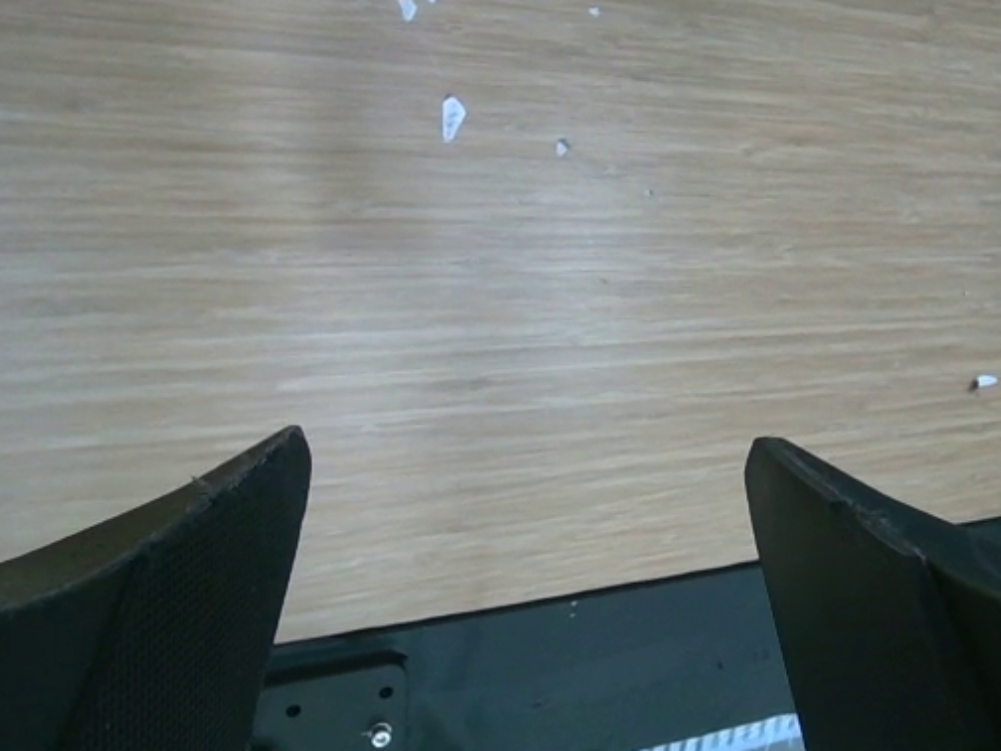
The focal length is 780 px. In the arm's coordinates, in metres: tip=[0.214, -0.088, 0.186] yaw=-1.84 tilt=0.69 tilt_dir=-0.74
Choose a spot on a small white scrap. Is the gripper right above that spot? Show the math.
Small white scrap: pixel (455, 114)
Spot straight below the gripper: (379, 281)
Error right in the image ≈ 0.032 m
Error up in the image ≈ 0.064 m
Image right, in the arm's axes = (cos(yaw), sin(yaw)) = (cos(-1.84), sin(-1.84)) = (-0.266, -0.964)
Image up, in the arm's axes = (-sin(yaw), cos(yaw)) = (0.964, -0.266)
Move = error right * image right + error up * image up = 0.032 * (-0.266, -0.964) + 0.064 * (0.964, -0.266) = (0.053, -0.048) m
Goal = tip + move = (0.214, -0.088) + (0.053, -0.048) = (0.267, -0.136) m
Length of the move = sqrt(0.053^2 + (-0.048)^2) = 0.072 m
Lined up (within 0.02 m)? 0.072 >= 0.02, so no
